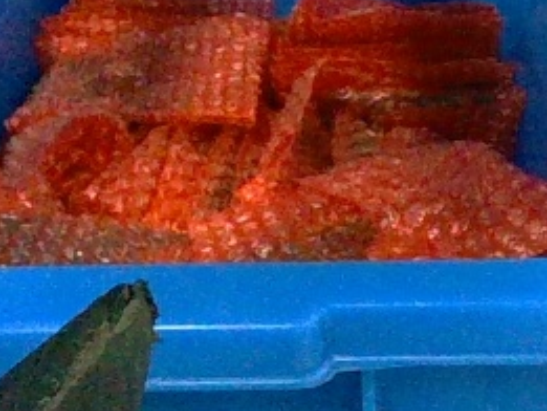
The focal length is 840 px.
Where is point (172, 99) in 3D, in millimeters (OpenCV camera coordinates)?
(-54, -59, 472)

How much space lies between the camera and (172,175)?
410 mm

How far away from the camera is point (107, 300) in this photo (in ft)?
0.321

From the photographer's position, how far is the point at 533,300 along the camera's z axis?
0.540 feet

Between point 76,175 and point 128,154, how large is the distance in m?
0.026

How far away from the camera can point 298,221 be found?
345 millimetres

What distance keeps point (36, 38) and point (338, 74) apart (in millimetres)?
205

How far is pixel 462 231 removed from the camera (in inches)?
12.10

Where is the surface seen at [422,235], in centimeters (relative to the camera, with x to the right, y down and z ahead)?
(5.5, 1.1, 30.9)

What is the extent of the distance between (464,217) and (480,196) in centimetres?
1.8

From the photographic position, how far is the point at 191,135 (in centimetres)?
45.7

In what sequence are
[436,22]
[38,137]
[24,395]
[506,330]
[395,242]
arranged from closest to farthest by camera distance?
1. [24,395]
2. [506,330]
3. [395,242]
4. [38,137]
5. [436,22]

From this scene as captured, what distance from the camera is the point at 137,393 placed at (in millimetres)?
102

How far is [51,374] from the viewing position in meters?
0.086

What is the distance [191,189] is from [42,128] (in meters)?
0.101

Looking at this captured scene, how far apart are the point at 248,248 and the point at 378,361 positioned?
0.562 feet

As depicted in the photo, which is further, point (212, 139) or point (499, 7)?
point (499, 7)

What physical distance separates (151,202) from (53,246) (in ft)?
0.212

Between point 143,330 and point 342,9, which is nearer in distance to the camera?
point 143,330

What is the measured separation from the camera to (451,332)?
0.167m

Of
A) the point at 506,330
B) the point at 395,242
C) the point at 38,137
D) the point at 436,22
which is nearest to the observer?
the point at 506,330

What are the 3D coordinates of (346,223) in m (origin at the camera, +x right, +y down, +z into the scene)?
(0.029, 0.007, 0.336)

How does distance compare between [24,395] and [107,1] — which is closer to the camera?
[24,395]
